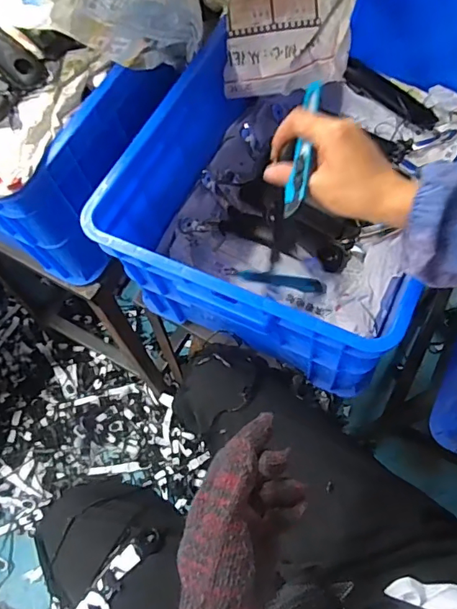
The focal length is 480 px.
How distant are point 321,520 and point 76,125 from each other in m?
0.511

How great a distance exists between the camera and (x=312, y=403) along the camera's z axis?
60.8cm

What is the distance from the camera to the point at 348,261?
0.647 m

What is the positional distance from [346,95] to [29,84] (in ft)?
1.471

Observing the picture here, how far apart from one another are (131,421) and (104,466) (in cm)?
11.8

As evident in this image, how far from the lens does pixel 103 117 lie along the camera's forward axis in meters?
0.571

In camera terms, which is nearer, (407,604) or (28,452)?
(407,604)

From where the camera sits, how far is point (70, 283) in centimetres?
68.6

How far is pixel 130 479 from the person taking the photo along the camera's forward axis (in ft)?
3.597

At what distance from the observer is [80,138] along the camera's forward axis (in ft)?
1.820

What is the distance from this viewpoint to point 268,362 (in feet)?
2.127

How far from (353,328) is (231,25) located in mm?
392

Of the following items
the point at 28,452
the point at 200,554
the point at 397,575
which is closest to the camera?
the point at 200,554

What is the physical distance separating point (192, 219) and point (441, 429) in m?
0.439

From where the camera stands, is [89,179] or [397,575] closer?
[397,575]

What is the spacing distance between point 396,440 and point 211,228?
2.183 feet

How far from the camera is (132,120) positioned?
0.605 meters

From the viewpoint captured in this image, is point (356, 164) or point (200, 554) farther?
point (356, 164)

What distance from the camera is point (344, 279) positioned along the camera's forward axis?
0.622 m

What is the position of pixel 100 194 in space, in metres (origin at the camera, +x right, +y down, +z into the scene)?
(-0.133, -0.114, 0.525)

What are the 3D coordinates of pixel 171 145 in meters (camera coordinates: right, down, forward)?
(-0.067, -0.193, 0.605)

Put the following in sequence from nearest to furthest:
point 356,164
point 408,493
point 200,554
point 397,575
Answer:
point 200,554 → point 356,164 → point 397,575 → point 408,493

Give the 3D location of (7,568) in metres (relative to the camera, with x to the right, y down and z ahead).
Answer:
(-0.479, 0.579, 1.052)
